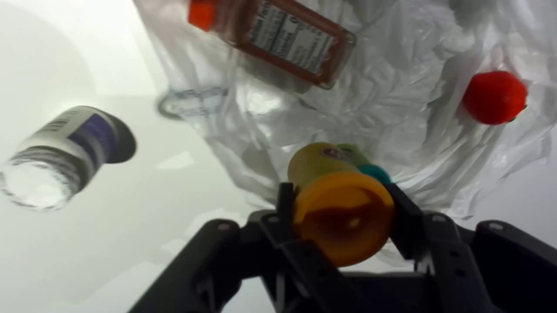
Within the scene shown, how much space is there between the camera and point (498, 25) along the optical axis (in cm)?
24.2

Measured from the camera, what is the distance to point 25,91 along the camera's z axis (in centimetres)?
24.5

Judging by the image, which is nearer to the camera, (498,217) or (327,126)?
(327,126)

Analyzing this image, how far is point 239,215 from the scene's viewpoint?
33.1cm

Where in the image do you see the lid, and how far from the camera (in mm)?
(343, 218), 146 mm

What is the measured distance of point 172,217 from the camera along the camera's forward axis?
321mm

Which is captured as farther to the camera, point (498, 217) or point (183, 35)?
point (498, 217)

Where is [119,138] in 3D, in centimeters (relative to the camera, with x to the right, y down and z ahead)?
(-13.6, -1.7, 27.2)

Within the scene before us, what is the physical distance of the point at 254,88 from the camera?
261mm

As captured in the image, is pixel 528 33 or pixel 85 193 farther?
pixel 85 193

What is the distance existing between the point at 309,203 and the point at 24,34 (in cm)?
24.0

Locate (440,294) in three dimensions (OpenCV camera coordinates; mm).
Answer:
(40, 34, 79)

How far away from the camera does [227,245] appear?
107mm

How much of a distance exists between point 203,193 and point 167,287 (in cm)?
22.8

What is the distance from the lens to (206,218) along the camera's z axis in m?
0.327

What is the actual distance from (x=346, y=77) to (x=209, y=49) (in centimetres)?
10.9

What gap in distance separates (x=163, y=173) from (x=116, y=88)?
0.085m

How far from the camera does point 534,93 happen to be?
0.890ft
